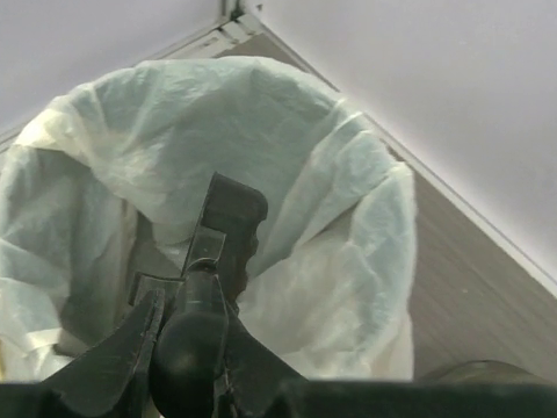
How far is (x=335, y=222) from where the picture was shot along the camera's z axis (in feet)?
1.03

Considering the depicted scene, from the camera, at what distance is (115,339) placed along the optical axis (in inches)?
3.85

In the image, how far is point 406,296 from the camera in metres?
0.26

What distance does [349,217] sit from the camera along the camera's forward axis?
0.985 feet

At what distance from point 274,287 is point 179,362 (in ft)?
0.74

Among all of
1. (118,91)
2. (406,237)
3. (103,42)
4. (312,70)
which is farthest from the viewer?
(312,70)

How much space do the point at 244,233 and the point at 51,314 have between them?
0.11 m

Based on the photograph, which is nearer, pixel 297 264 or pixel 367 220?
pixel 367 220

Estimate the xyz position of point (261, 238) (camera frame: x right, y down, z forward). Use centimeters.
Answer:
(-1.4, 2.3, 39.3)

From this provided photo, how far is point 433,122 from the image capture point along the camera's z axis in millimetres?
606

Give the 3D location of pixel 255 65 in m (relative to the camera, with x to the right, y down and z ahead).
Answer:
(-0.015, -0.088, 0.317)

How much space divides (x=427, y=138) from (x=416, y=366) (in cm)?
26.5

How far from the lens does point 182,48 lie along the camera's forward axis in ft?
2.34

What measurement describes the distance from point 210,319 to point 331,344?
5.97 inches

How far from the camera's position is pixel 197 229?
0.19 metres

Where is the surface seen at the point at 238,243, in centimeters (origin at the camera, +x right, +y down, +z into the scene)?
(-1.6, 1.4, 19.9)

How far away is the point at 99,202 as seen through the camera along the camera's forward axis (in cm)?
33.3

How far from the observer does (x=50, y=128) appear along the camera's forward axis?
0.906 ft

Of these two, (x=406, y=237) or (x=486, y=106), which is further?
(x=486, y=106)

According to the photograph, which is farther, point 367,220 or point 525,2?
point 525,2

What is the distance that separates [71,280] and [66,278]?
0.01 m

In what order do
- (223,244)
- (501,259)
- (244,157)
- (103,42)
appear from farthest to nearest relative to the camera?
(103,42), (501,259), (244,157), (223,244)

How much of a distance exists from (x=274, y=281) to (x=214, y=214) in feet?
0.44
